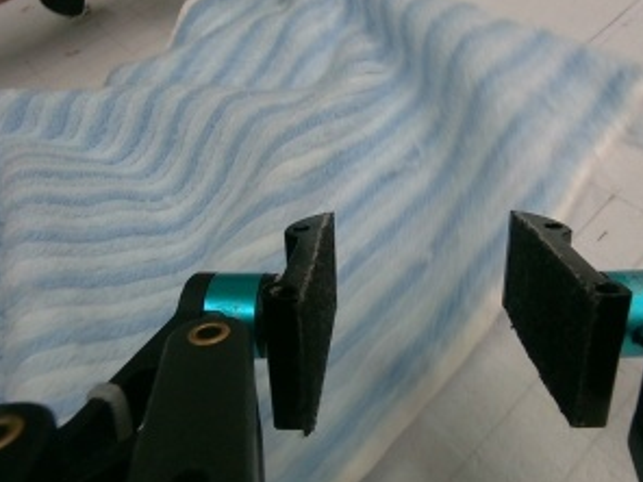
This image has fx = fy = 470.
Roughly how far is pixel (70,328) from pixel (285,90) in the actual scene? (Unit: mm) Approx. 134 millimeters.
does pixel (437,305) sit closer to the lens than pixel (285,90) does Yes.
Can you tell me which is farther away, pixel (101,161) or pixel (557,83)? Pixel (101,161).
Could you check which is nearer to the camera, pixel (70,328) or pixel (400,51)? Pixel (70,328).
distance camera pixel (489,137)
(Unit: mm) Approx. 177 millimeters.
